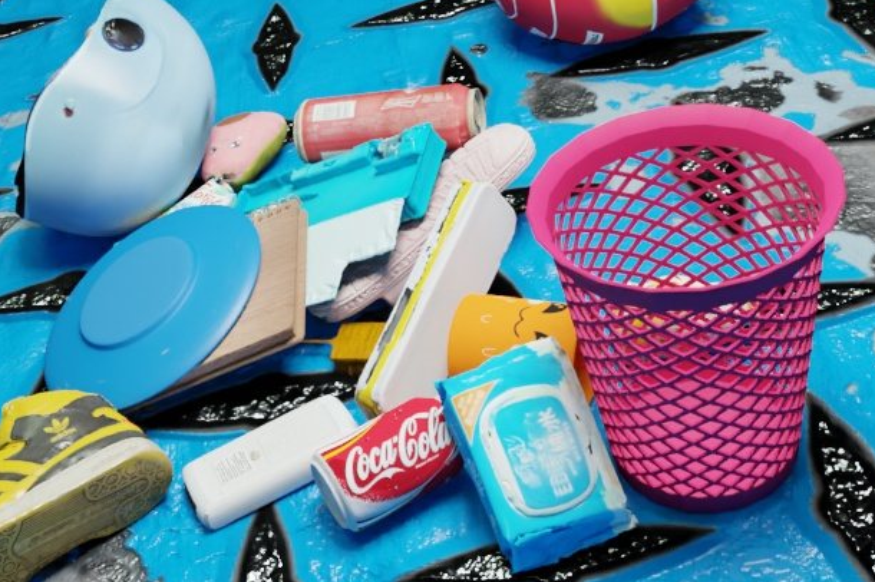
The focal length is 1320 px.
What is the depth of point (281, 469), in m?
0.982
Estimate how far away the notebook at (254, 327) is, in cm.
111.3
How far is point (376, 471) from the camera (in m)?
0.906
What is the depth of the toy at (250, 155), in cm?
132.4
